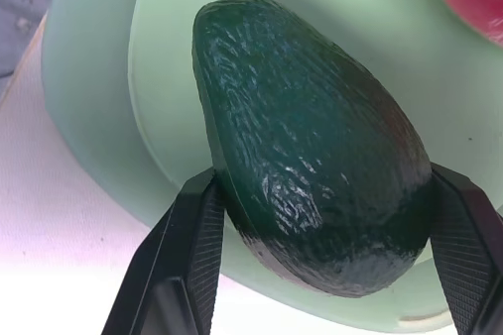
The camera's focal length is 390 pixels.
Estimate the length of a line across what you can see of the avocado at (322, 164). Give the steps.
True span ≈ 9.0 cm
Edges: (272, 1), (362, 296)
Span in pixels = √((362 - 272)² + (296 - 1)²) = 308 px
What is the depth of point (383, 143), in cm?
10.3
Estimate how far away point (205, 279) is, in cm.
9.8
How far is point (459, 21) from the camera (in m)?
0.146
